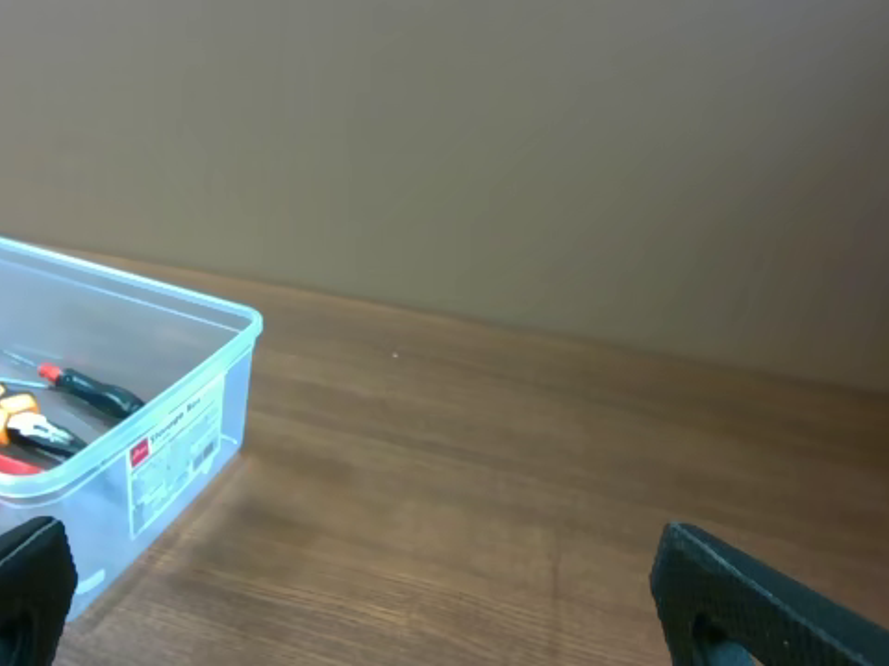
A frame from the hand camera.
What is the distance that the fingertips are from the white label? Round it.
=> 0.24 m
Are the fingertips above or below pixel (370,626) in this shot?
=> above
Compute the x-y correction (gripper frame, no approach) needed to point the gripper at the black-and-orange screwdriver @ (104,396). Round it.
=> 0.18 m to the left and 0.14 m down
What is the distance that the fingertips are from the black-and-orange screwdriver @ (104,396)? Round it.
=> 0.36 m
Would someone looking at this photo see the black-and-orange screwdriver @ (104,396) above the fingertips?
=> yes
